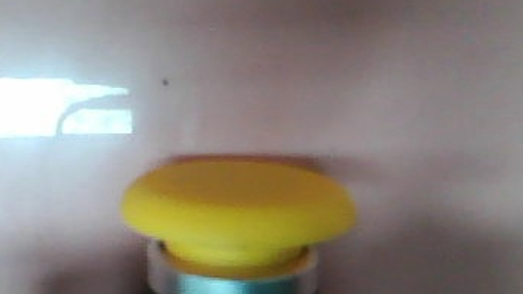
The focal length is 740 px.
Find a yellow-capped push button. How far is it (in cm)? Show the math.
Pixel: (231, 217)
Endpoints: (121, 210), (350, 226)
Size in the image = √((350 - 121)² + (226 - 210)²) = 230 px
Actual size ≈ 3.8 cm
Depth = focal length × actual size / size in the image = 740 × 3.8 / 230 = 12.2 cm
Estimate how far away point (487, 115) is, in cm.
14.4
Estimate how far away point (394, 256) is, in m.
0.148
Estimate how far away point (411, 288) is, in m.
0.149
